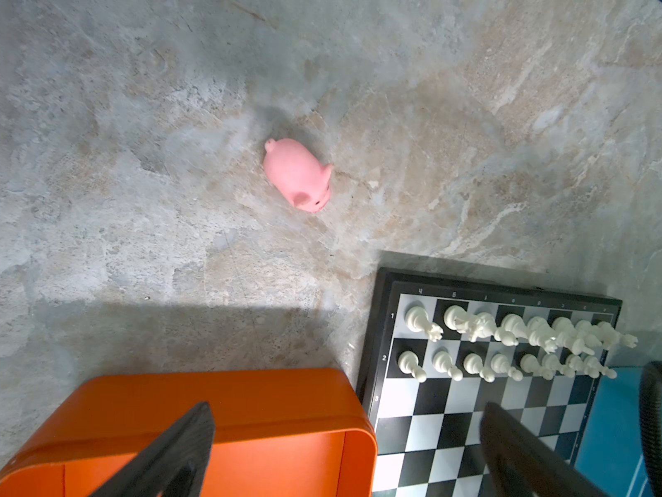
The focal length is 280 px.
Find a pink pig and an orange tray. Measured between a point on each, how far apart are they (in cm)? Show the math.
Pink pig: at (298, 172), depth ~ 16.4 cm
Orange tray: at (269, 405), depth ~ 17.0 cm
Difference in the image plane ~ 13.1 cm
Depth difference = 17.0 - 16.4 = 0.6 cm
Distance = sqrt(difference in the image plane**2 + depth difference**2) = sqrt(13.1**2 + 0.6**2) = 13.1 cm
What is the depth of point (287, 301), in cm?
20.1
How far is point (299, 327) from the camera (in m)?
0.207
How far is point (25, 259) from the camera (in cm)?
15.3
